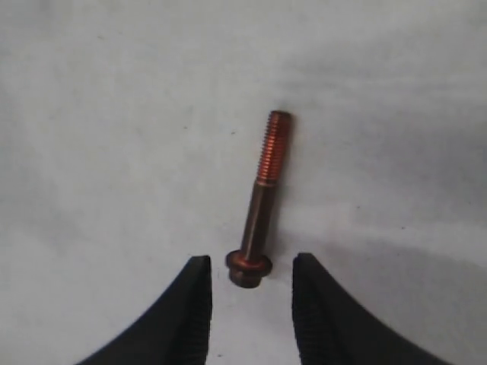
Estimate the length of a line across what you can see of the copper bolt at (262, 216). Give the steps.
Physical span ≈ 7.1 cm
Endpoints: (241, 287), (292, 117)
Span in pixels = √((292 - 241)² + (287 - 117)²) = 177 px
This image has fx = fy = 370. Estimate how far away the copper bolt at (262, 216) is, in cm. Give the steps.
Distance from the camera = focal length × physical span / span in pixels = 370 × 7.1 / 177 = 14.8 cm
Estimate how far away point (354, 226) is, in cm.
14.6
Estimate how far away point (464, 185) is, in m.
0.13
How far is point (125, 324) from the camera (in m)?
0.20
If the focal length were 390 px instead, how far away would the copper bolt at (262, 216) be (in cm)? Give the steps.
Distance from the camera = focal length × physical span / span in pixels = 390 × 7.1 / 177 = 15.6 cm
